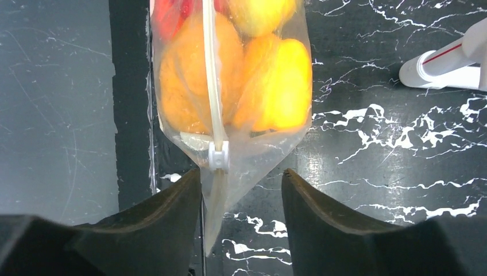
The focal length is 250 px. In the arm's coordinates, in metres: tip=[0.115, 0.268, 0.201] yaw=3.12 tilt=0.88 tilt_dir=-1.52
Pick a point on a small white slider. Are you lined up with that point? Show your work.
Small white slider: pixel (218, 156)
Spot straight below the gripper: (253, 154)
Error right in the picture: about -0.011 m
Error up in the picture: about 0.010 m
Picture right, in the arm's axes = (cos(yaw), sin(yaw)) = (cos(3.12), sin(3.12)) = (-1.000, 0.022)
Picture up, in the arm's axes = (-sin(yaw), cos(yaw)) = (-0.022, -1.000)
Move = error right * picture right + error up * picture up = -0.011 * (-1.000, 0.022) + 0.010 * (-0.022, -1.000) = (0.011, -0.010) m
New position = tip + move = (0.115, 0.268) + (0.011, -0.010) = (0.126, 0.258) m
Distance to move = sqrt(0.011^2 + (-0.010)^2) = 0.015 m
Lined up (within 0.02 m)? 0.015 < 0.02, so yes
